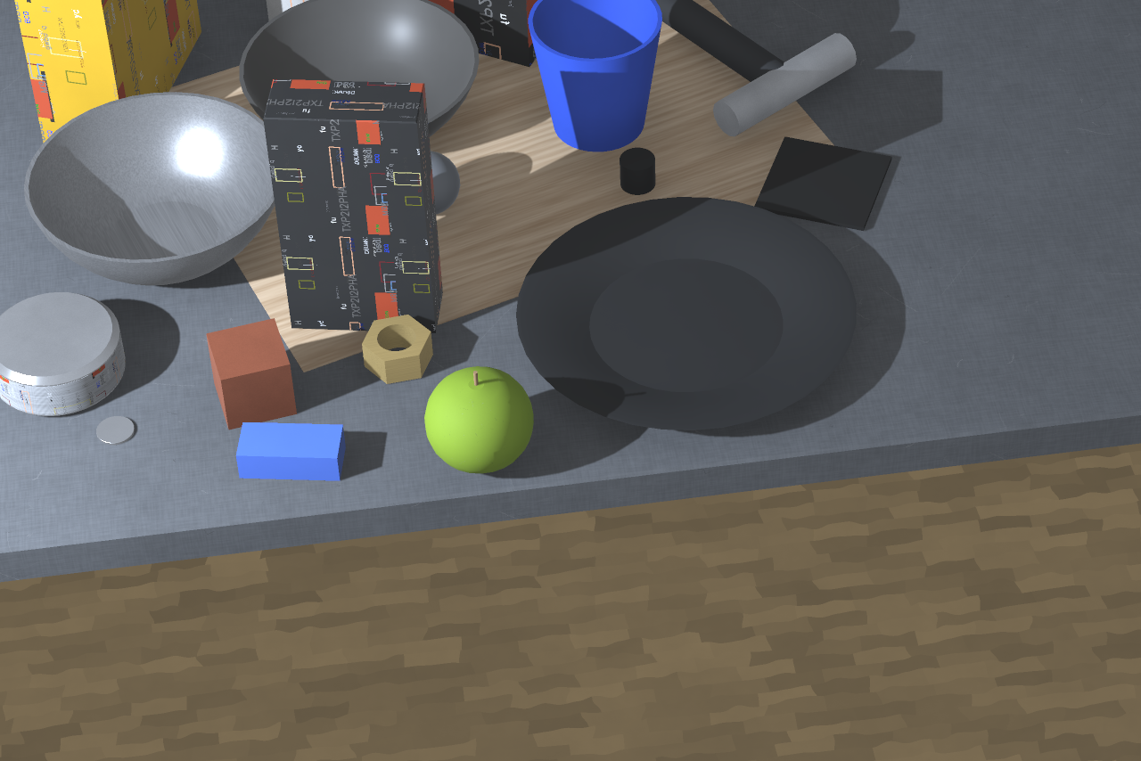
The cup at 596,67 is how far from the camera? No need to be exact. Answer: 2.0 metres
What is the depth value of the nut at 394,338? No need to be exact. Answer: 2.0 metres
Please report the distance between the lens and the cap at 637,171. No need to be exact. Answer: 2.1 metres
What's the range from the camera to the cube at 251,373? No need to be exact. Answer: 1.9 metres
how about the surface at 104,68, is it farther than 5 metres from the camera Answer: no
